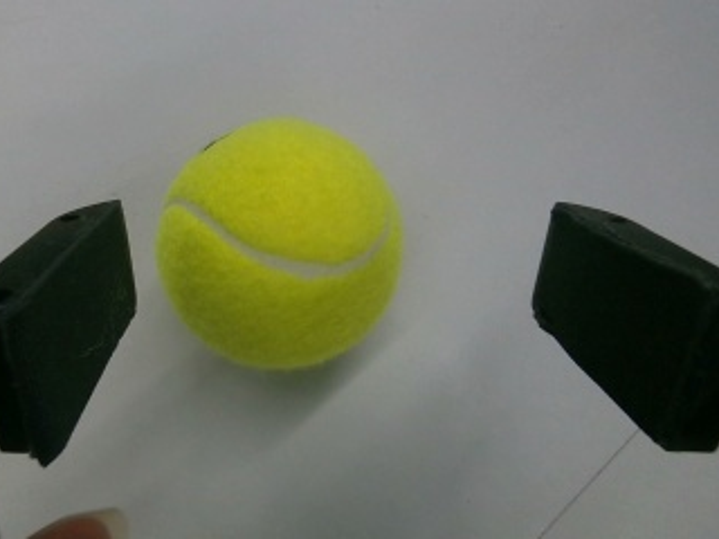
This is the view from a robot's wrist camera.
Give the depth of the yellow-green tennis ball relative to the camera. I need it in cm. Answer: approximately 10.5 centimeters
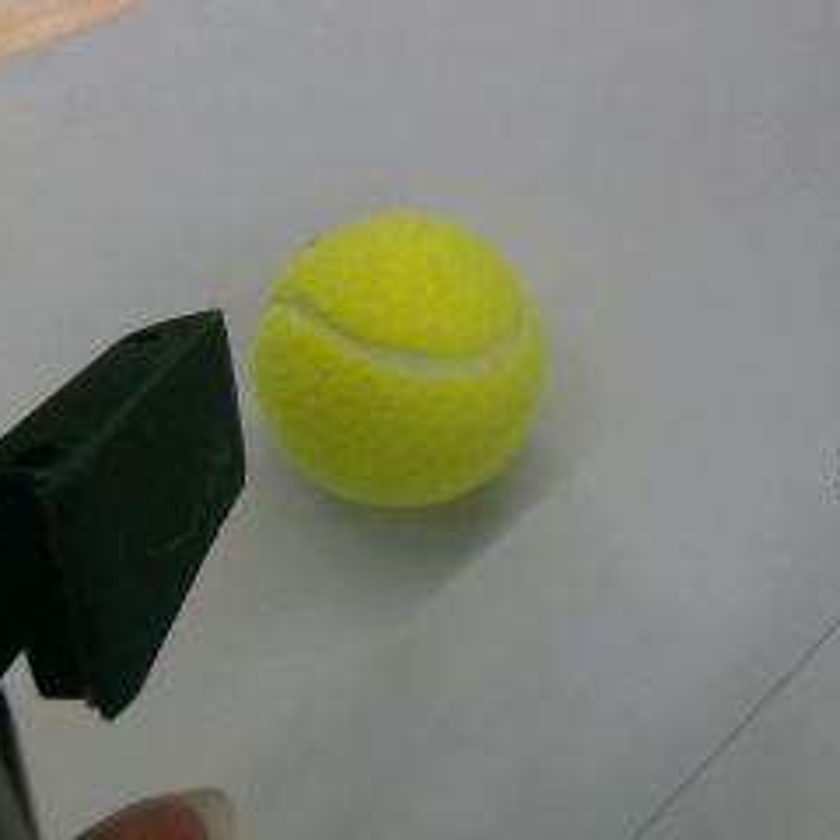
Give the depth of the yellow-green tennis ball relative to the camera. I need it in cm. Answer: approximately 14.7 centimeters
